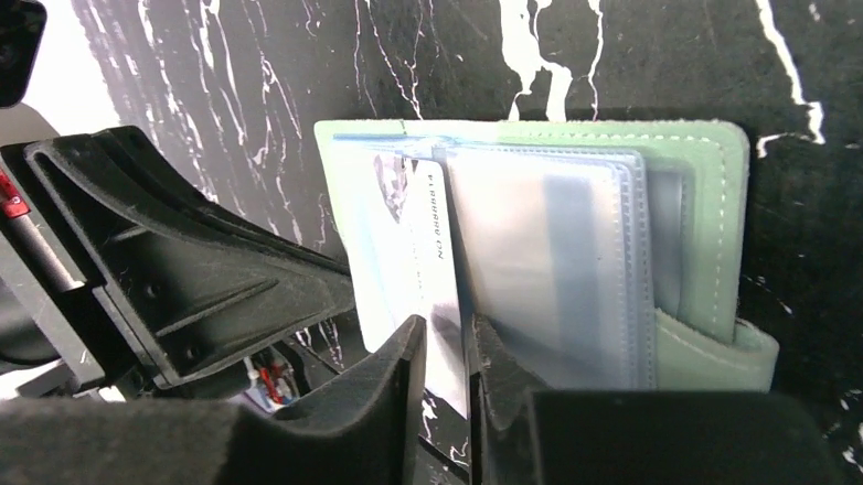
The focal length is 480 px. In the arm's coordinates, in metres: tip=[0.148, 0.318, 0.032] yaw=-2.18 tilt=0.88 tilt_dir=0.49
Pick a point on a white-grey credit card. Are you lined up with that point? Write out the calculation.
White-grey credit card: at (424, 237)
Spot straight below the gripper: (455, 319)
Error right in the image: about -0.015 m
Error up in the image: about 0.023 m
Image right, in the arm's axes = (cos(yaw), sin(yaw)) = (cos(-2.18), sin(-2.18)) = (-0.572, -0.820)
Image up, in the arm's axes = (-sin(yaw), cos(yaw)) = (0.820, -0.572)
Move = error right * image right + error up * image up = -0.015 * (-0.572, -0.820) + 0.023 * (0.820, -0.572) = (0.027, -0.001) m
Target = tip + move = (0.148, 0.318) + (0.027, -0.001) = (0.175, 0.317) m
Distance to move = sqrt(0.027^2 + (-0.001)^2) = 0.027 m
Lined up (within 0.02 m)? 0.027 >= 0.02, so no
